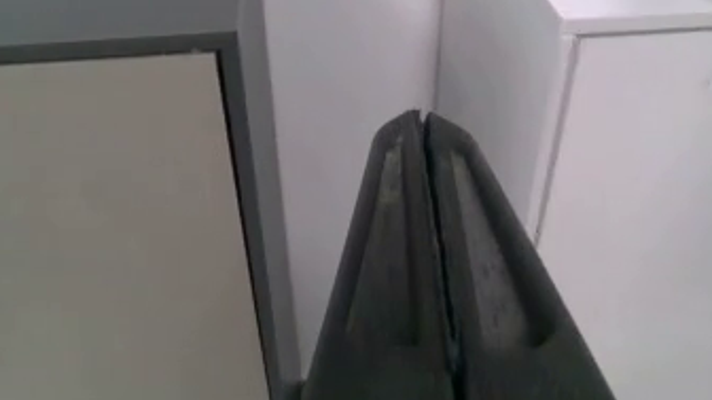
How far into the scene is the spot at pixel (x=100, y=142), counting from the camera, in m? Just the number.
0.369

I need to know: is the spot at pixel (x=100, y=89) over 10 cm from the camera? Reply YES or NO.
YES.

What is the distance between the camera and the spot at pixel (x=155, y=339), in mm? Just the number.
474

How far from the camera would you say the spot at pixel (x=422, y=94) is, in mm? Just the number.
690

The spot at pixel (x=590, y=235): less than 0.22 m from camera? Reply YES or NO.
NO.

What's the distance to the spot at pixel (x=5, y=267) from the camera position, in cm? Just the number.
41.6

